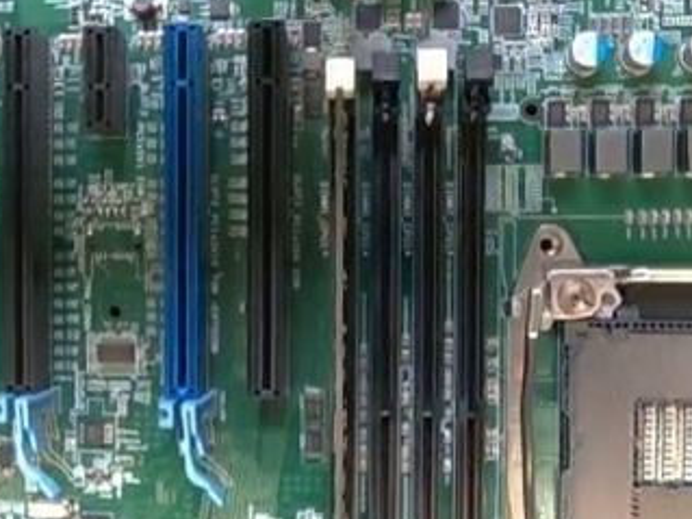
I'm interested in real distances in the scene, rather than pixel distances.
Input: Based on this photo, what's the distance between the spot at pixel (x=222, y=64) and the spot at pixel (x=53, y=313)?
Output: approx. 0.077 metres
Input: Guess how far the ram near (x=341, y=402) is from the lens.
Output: approx. 0.207 metres
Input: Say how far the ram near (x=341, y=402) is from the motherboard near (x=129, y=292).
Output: approx. 0.061 metres
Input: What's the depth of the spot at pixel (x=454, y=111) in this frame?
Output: approx. 0.209 metres
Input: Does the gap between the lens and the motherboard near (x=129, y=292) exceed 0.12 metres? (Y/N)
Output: Y
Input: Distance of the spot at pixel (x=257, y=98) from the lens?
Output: approx. 0.203 metres
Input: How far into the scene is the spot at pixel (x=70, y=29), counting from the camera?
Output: approx. 0.214 metres
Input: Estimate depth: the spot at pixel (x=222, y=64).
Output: approx. 0.213 metres
